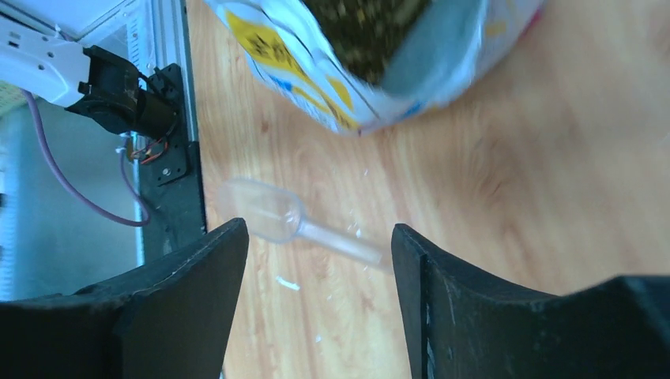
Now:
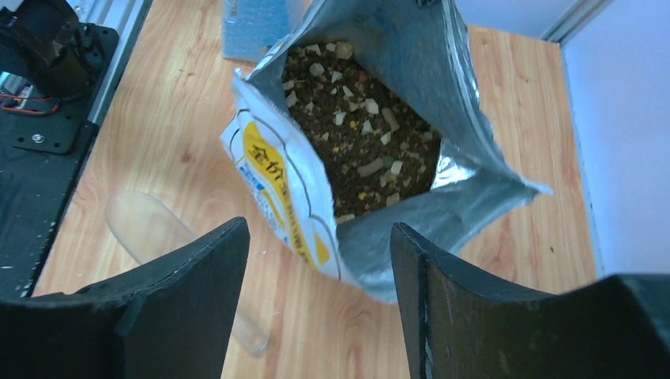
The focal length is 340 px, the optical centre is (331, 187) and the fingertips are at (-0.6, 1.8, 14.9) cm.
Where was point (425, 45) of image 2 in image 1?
out of view
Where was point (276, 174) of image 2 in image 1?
[285, 56]
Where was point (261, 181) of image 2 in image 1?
[285, 78]
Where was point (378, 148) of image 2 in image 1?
out of view
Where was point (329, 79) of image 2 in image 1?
out of view
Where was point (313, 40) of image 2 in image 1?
out of view
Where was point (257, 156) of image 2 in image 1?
[260, 51]
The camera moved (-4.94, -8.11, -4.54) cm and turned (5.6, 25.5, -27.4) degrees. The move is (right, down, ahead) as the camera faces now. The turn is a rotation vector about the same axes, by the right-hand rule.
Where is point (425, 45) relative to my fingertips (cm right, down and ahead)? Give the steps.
Same point in image 1: out of view, so can't triangulate
Depth by eye ≈ 23.1 cm
Right of the camera = (x - centre x) · depth / focal length = (425 - 331) · 23.1 / 340 = 6.4 cm
Down from the camera = (y - centre y) · depth / focal length = (45 - 187) · 23.1 / 340 = -9.6 cm
From the fingertips = (right, down, depth) - fingertips = (6.4, -9.6, 23.1) - (-0.6, 1.8, 14.9) = (7.0, -11.4, 8.2) cm
Would closing now pinch that exact spot? no
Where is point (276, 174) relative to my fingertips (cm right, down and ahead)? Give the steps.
Same point in image 1: (285, 56)
Lens distortion: small
With the camera's turn undone = (285, 56) rotated by (-5.6, -25.5, 27.4) degrees = (191, 34)
Shift in y = 34 - 174 = -140 px
Pixels from centre = 34 - 187 = -153 px
Depth = (focal length · move down - pixels from centre · move ahead) / shift = (340 · (-8.11) - (-153) · (-4.54)) / (-140) = (-2757.4 - 694.62) / (-140) = -3452.02 / (-140) = 24.7 cm
Right of the camera = (x - centre x) · depth / focal length = (276 - 331) · 24.7 / 340 = -4.0 cm
Down from the camera = (y - centre y) · depth / focal length = (174 - 187) · 24.7 / 340 = -0.9 cm
From the fingertips = (right, down, depth) - fingertips = (-4.0, -0.9, 24.7) - (-0.6, 1.8, 14.9) = (-3.4, -2.7, 9.8) cm
Would closing now pinch that exact spot? no
